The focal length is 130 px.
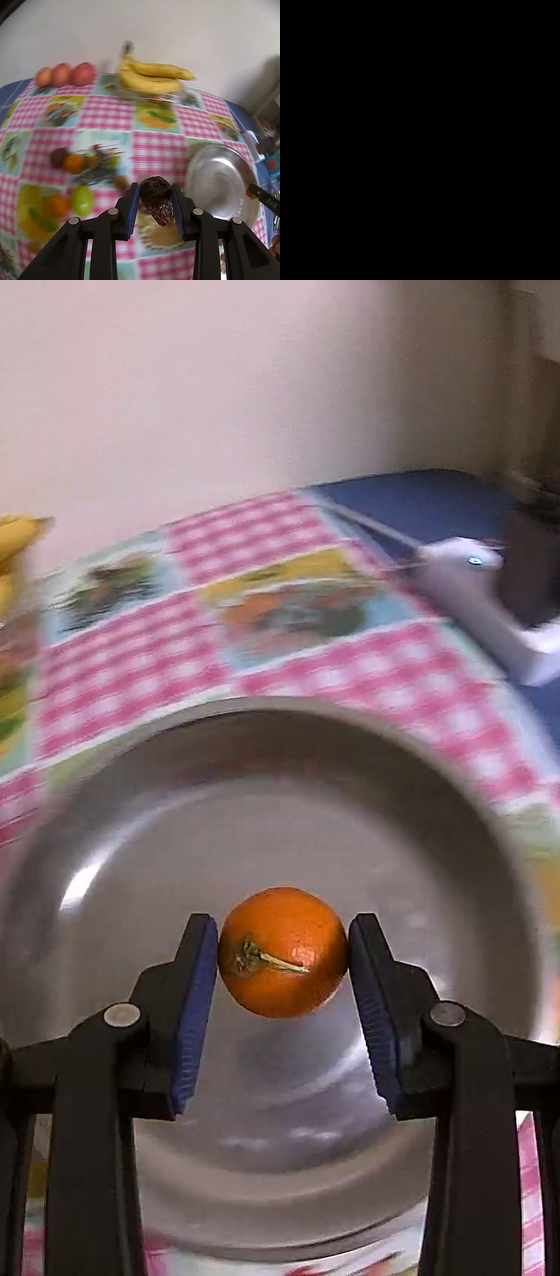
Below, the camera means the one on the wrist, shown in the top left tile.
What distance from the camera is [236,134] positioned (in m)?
0.350

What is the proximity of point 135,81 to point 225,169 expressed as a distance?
302 millimetres

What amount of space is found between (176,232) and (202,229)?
173mm

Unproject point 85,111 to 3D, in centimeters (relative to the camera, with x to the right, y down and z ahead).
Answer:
(-13.0, -6.8, 29.1)

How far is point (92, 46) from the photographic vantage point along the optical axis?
328 mm

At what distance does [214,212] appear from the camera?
0.212m

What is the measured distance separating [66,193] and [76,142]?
0.101 metres

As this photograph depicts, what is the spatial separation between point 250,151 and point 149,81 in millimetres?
375

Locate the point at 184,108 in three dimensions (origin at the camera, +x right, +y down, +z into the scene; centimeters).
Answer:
(12.9, -9.7, 37.2)

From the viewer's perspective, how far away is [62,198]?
16.5cm

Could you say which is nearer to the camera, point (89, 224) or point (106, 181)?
point (89, 224)

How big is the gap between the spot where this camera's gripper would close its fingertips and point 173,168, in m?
0.138

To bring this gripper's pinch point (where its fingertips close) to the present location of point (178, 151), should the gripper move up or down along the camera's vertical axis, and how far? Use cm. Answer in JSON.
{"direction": "up", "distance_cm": 2.2}

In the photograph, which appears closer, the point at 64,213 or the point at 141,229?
the point at 64,213

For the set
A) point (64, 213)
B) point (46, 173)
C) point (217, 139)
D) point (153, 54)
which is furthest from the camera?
point (153, 54)

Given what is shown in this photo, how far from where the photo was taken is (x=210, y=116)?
379mm

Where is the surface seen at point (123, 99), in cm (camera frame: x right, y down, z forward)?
(-4.6, -10.9, 34.4)

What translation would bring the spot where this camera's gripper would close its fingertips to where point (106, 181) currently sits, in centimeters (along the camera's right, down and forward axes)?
(-7.3, 2.5, 9.2)

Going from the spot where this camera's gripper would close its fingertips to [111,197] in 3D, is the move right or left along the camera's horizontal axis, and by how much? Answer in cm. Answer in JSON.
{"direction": "left", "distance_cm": 6.3}

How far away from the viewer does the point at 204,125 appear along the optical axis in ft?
1.099

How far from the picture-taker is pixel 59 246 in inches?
1.75

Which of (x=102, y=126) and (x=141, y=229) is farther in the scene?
(x=102, y=126)

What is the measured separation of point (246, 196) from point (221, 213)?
103 mm

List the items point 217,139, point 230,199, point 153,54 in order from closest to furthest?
point 230,199, point 217,139, point 153,54

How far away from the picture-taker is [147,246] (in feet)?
0.536

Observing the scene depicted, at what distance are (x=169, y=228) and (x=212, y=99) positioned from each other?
458 mm

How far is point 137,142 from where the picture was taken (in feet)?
0.875
